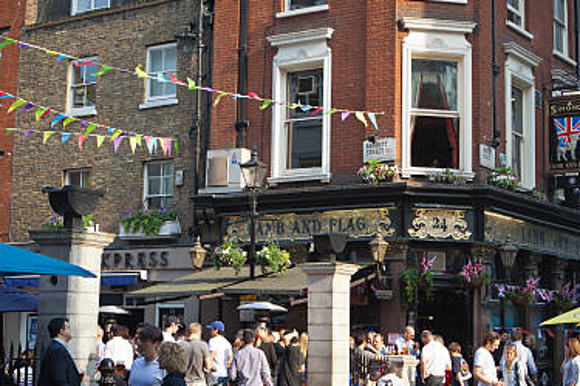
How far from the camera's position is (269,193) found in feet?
68.9

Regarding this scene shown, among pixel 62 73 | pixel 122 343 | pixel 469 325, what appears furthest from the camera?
pixel 62 73

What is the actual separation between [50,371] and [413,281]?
10.8m

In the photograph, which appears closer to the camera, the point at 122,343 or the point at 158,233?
the point at 122,343

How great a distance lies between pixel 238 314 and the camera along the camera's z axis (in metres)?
21.4

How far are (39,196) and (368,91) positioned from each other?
10.4m

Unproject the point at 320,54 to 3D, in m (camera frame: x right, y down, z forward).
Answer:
(0.71, -3.16, 21.20)

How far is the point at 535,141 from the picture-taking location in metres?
23.0

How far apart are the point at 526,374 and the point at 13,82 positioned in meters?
18.0

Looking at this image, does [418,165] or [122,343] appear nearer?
[122,343]

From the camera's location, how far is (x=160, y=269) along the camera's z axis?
22744mm

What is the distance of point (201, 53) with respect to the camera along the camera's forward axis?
22831mm

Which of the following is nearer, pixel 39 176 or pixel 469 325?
pixel 469 325

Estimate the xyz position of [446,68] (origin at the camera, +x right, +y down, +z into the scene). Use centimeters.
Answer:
(355, -282, 2090)

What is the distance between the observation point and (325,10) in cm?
2134

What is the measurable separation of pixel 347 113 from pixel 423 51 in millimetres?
2744

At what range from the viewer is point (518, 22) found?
75.5ft

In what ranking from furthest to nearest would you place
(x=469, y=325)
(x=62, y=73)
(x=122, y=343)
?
(x=62, y=73)
(x=469, y=325)
(x=122, y=343)

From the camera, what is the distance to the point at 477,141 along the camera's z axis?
2056 cm

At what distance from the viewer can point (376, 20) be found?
20579 millimetres

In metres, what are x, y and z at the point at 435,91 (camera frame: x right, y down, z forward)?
(3.28, -2.28, 20.77)

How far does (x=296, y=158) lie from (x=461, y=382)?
7576mm

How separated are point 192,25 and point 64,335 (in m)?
14.3
